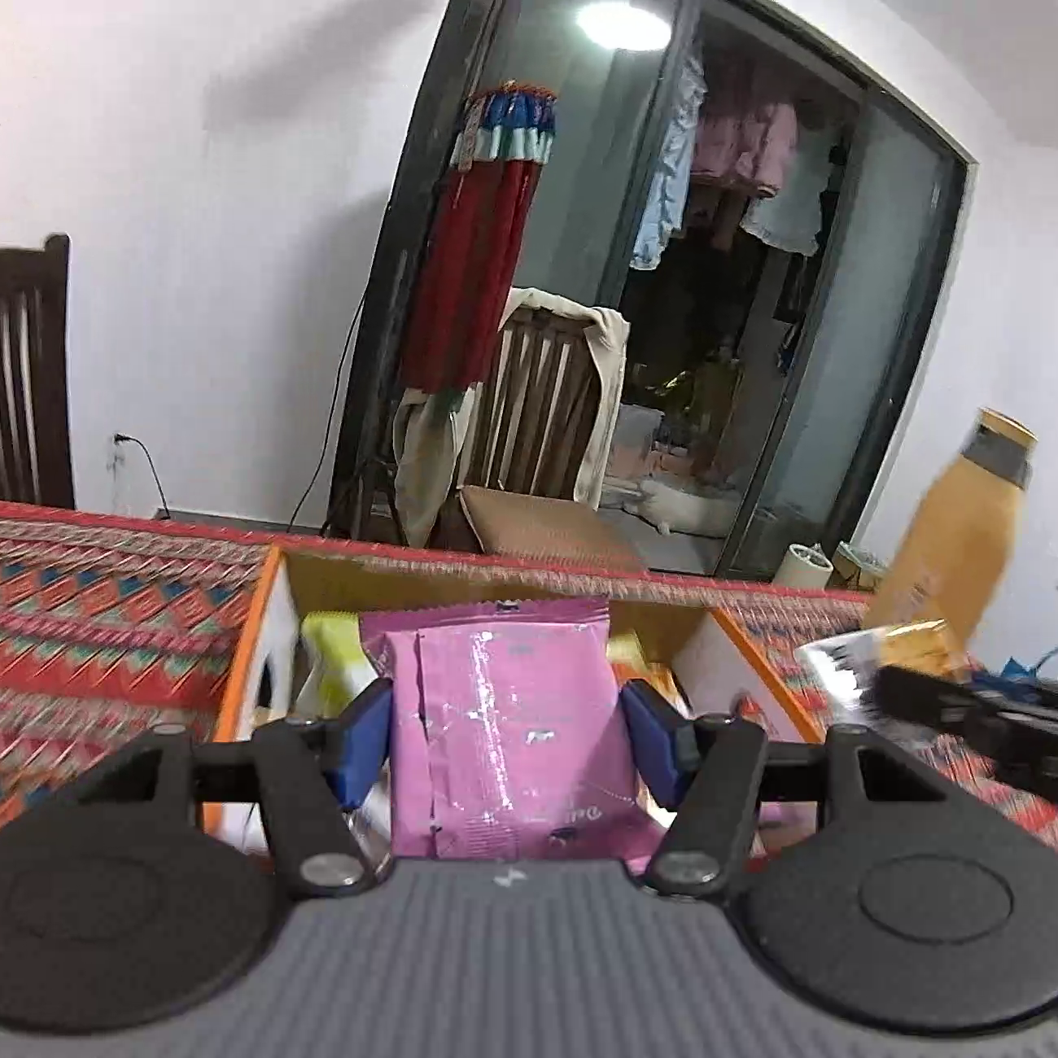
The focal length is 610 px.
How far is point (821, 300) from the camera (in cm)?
203.9
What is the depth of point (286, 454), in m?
1.743
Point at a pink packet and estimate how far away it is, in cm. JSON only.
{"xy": [509, 744], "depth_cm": 12.7}
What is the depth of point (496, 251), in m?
1.237
